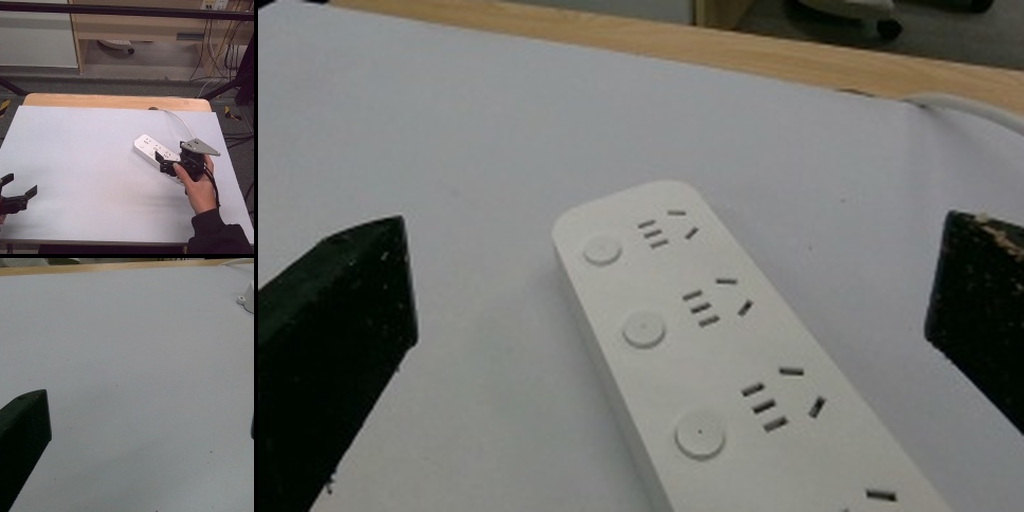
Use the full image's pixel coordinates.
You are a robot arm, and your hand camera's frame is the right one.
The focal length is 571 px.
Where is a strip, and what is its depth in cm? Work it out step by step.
Pixel: (720, 355)
Edge pixels: (639, 463), (807, 329)
Span in pixels = √((807 - 639)² + (463 - 329)²) = 215 px
Physical span ≈ 7.1 cm
Depth = focal length · physical span / span in pixels = 571 · 7.1 / 215 = 18.9 cm
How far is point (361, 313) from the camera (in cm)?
7.7
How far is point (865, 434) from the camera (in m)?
0.17
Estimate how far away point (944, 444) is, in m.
0.19
